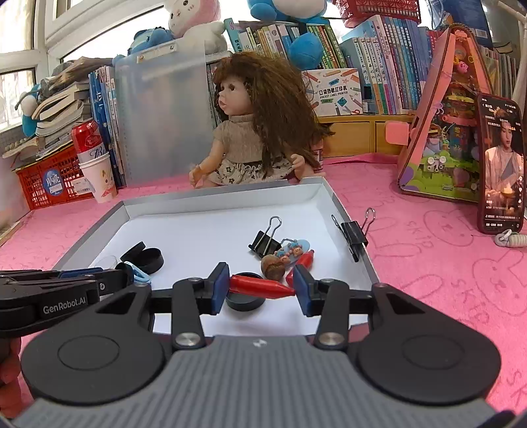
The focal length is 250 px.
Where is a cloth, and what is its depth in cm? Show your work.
Location: (229, 173)
Edge pixels: (213, 171), (292, 170)
Size in pixels = sqrt((292 - 213)^2 + (171 - 170)^2) = 79 px
Physical size: about 13.6 cm
Depth = focal length * physical size / size in pixels = 250 * 13.6 / 79 = 43.0 cm
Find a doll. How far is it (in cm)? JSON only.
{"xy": [267, 131], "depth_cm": 36.8}
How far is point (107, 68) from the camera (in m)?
0.412
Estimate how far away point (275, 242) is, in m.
0.229
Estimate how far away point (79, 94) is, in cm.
41.7
